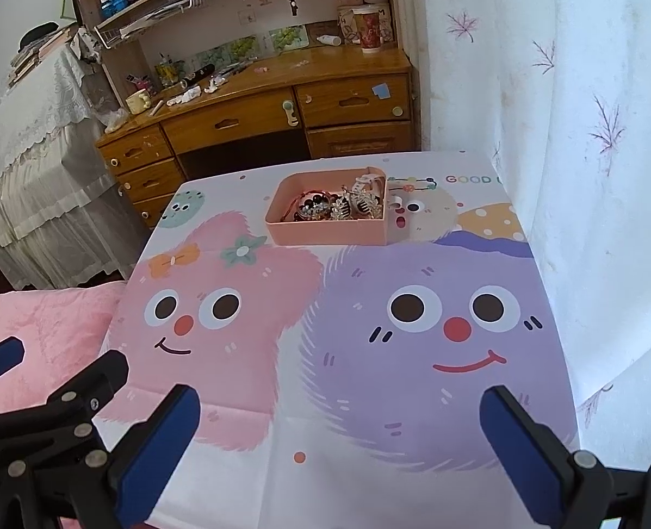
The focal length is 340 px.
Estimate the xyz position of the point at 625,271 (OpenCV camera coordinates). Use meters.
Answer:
(0.242, -0.001, 0.188)

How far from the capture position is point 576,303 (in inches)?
11.00

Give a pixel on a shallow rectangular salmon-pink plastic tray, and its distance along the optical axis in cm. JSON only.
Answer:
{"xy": [327, 234], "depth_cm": 47.0}

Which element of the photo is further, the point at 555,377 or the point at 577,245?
the point at 555,377

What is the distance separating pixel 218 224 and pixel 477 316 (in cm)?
45.0

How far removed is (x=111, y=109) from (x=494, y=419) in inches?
63.98

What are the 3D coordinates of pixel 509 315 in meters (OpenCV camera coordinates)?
(0.222, 0.059, 0.355)

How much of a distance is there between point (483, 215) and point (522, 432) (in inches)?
17.88

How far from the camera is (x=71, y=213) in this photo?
1.189 metres

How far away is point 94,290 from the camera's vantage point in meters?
0.735

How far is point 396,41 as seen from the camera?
3.420 ft

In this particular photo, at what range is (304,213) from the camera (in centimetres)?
51.5

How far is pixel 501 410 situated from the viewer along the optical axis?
8.8 cm

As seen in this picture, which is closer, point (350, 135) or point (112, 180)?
point (350, 135)

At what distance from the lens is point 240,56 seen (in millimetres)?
1271

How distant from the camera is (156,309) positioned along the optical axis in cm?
47.6

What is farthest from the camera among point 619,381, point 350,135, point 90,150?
point 90,150

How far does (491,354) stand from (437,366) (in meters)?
0.065
